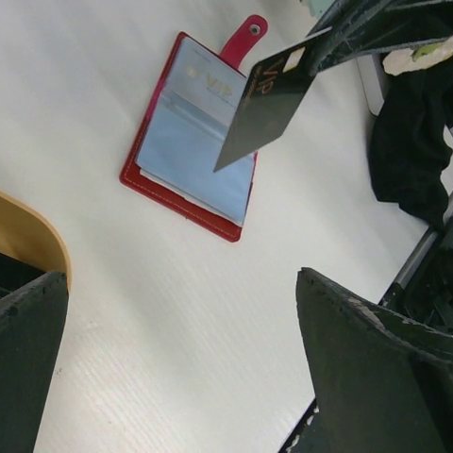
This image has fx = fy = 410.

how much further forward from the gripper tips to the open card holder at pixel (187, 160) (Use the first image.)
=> 5.9 inches.
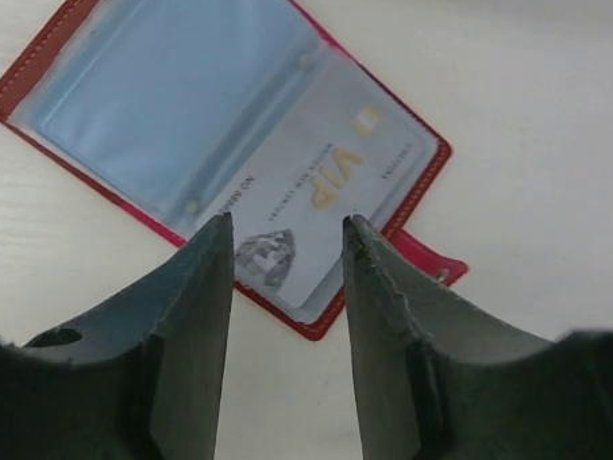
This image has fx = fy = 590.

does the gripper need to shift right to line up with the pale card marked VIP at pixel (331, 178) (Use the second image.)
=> Yes.
